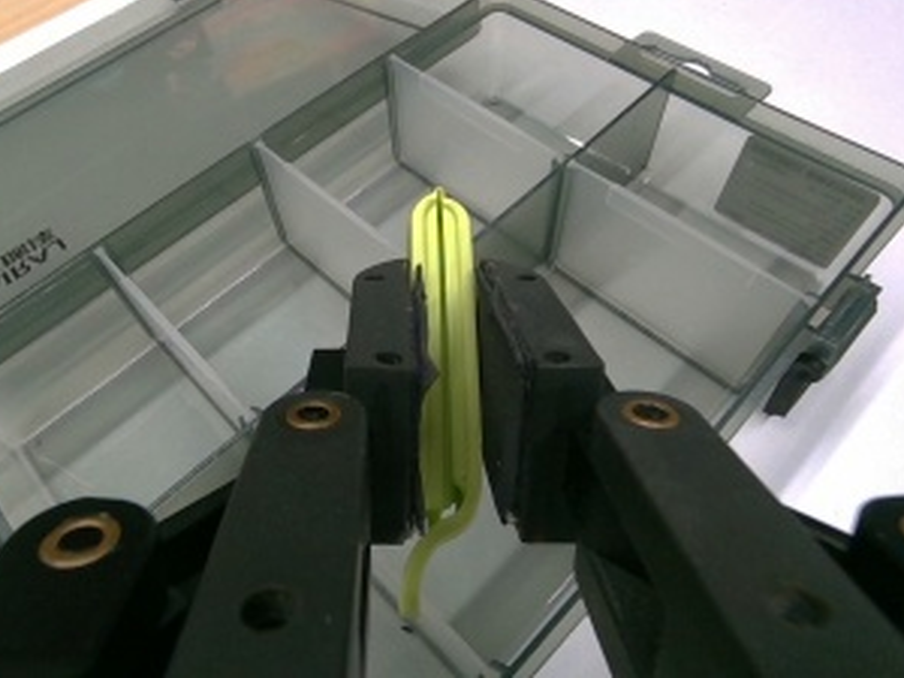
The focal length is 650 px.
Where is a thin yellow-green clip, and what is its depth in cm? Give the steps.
Location: (441, 260)
Edges: (441, 544), (449, 201)
Apparent span = √((449 - 441)² + (544 - 201)²) = 343 px
Actual span ≈ 5.0 cm
Depth = focal length · actual span / apparent span = 650 · 5.0 / 343 = 9.5 cm
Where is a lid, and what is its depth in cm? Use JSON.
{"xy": [7, 176], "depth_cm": 22.2}
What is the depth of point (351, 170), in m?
0.21
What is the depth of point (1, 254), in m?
0.20
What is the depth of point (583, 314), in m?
0.18
